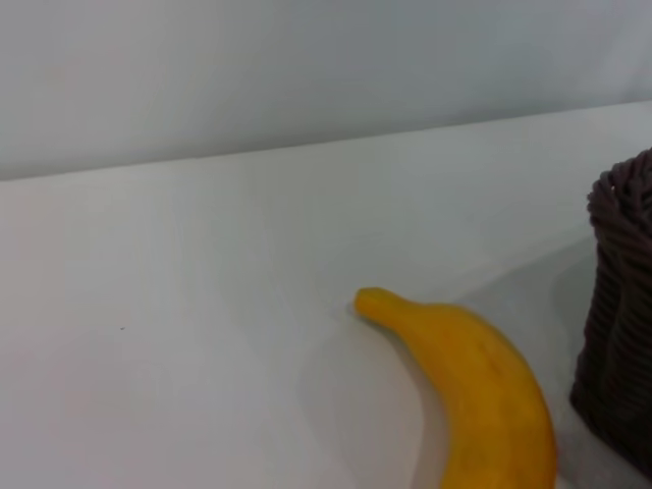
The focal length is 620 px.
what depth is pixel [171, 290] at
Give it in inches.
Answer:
11.7 inches from the camera.
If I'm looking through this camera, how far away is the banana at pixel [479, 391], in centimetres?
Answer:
It's 23.3 centimetres away.
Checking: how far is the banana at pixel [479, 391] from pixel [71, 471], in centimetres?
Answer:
Around 15.0 centimetres, point to point.
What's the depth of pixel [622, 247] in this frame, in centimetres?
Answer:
I'd say 19.7 centimetres.
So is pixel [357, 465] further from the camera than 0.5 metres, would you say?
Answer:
Nope.
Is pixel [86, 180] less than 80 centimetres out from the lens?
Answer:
Yep.
